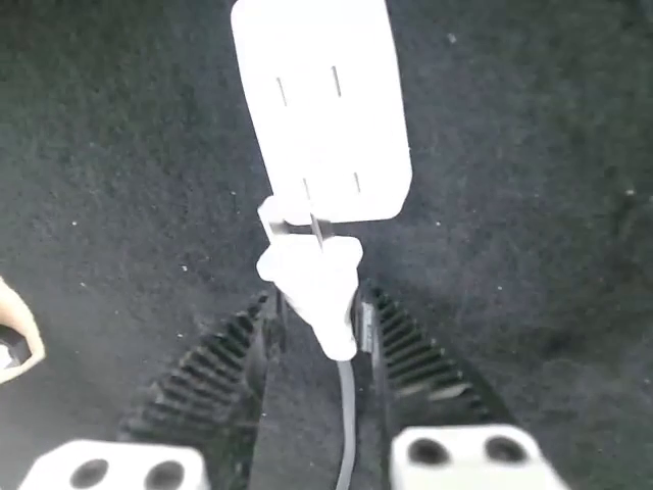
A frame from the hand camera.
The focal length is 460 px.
### what depth is the white two-prong plug near <314, 281> at
A) 0.07 metres
B) 0.04 metres
C) 0.12 metres
D) 0.20 metres
C)

### how far apart the white two-prong plug near <314, 281> and point <58, 371>
A) 0.32 metres
B) 0.15 metres
B)

### What's the camera depth reading for point <166, 108>?
A) 0.12 metres
B) 0.24 metres
C) 0.07 metres
A)

### At what distance from the camera does point <457, 149> appear?
A) 0.20 metres
B) 0.11 metres
B)

### Estimate how far from the lens point <524, 106> is.
A) 0.20 metres
B) 0.10 metres
B)

### Could you tell me how far apart point <522, 399> and point <559, 160> really are?
A) 0.08 metres
B) 0.15 metres
C) 0.28 metres
D) 0.04 metres
A)

### depth of point <559, 160>
A) 0.11 metres
B) 0.06 metres
A)

### Does point <58, 371> lie farther from the camera than point <190, 228>?
A) No
B) Yes
B)

